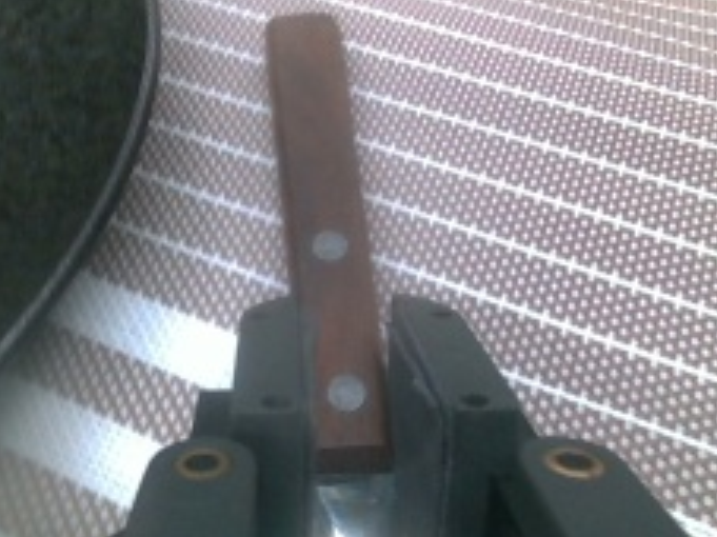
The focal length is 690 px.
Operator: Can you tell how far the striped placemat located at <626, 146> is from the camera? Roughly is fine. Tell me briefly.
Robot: Depth: 5in.
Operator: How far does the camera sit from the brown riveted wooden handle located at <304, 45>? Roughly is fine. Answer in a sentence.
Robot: I'd estimate 5in.
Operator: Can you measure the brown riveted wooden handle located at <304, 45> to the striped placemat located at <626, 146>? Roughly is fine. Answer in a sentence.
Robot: They're about 3in apart.
